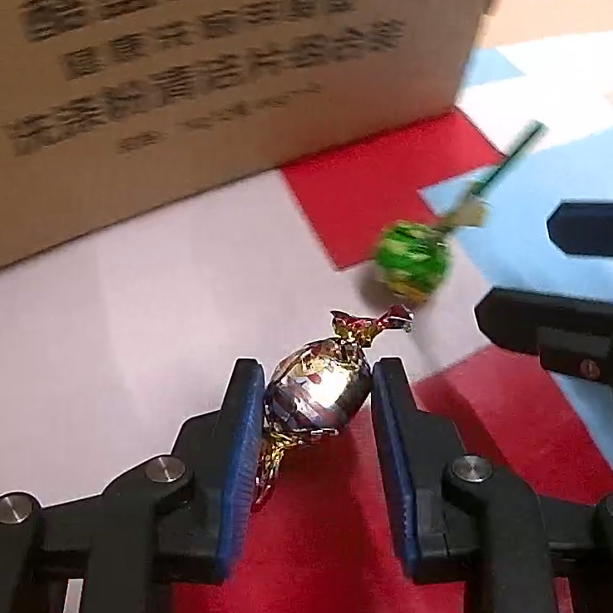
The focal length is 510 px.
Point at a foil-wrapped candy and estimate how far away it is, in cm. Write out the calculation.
Location: (320, 383)
Edges: (282, 360), (346, 424)
Size in pixels = sqrt((346 - 282)^2 + (424 - 360)^2) = 91 px
Physical size ≈ 2.2 cm
Depth = focal length * physical size / size in pixels = 510 * 2.2 / 91 = 12.3 cm
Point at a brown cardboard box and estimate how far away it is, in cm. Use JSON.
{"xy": [75, 3], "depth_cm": 10.7}
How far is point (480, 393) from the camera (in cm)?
15.0
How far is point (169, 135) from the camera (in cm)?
15.8
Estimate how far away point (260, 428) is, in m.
0.110
